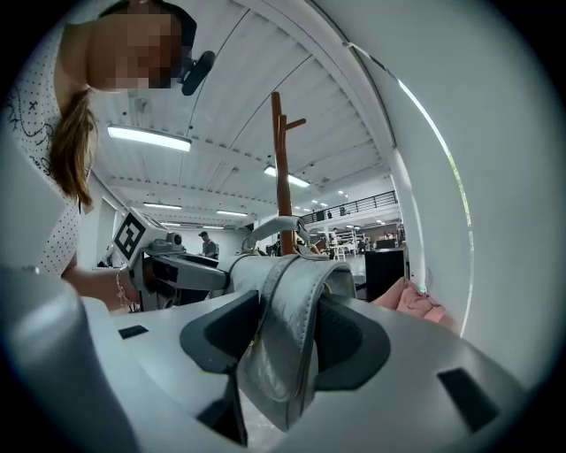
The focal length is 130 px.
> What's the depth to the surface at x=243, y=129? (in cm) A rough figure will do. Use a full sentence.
Seen from the camera, the surface at x=243, y=129 lies at a depth of 175 cm.
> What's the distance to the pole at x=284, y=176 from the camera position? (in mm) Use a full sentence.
The z-distance from the camera to the pole at x=284, y=176 is 319 mm.
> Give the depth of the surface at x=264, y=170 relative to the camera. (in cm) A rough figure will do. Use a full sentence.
The distance from the camera to the surface at x=264, y=170 is 229 cm.
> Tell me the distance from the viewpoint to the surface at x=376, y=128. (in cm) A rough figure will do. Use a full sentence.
From where the picture was taken, the surface at x=376, y=128 is about 147 cm away.
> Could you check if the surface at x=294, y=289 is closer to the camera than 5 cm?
no
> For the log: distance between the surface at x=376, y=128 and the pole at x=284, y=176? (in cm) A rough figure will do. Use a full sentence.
Measured in 3D, the distance from the surface at x=376, y=128 to the pole at x=284, y=176 is 220 cm.
